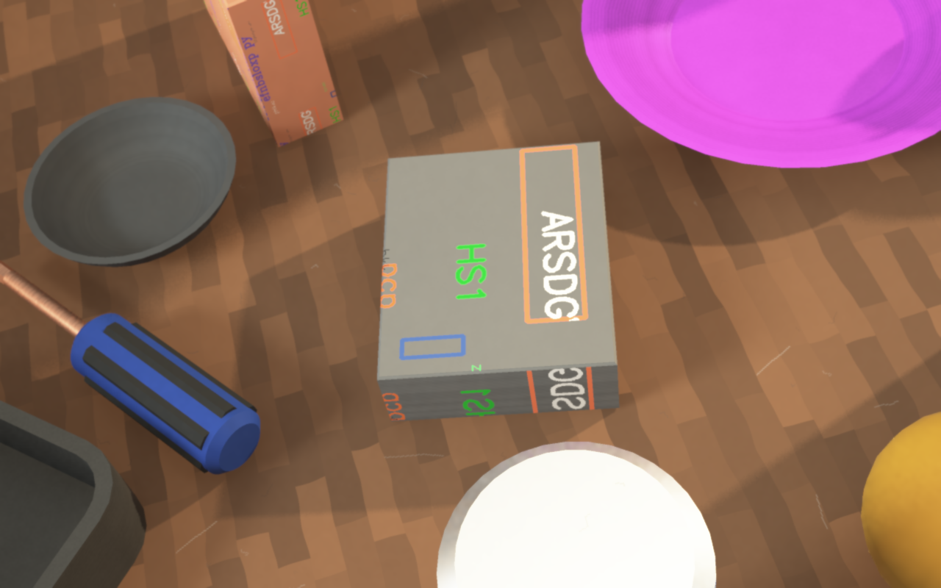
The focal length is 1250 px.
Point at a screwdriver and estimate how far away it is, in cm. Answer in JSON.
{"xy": [154, 384], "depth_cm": 40.2}
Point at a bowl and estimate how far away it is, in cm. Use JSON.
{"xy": [130, 181], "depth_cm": 48.2}
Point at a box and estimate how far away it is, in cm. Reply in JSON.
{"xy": [496, 284], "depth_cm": 40.4}
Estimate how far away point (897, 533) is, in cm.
32.6
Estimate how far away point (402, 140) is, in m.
0.483
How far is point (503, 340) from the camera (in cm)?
39.1
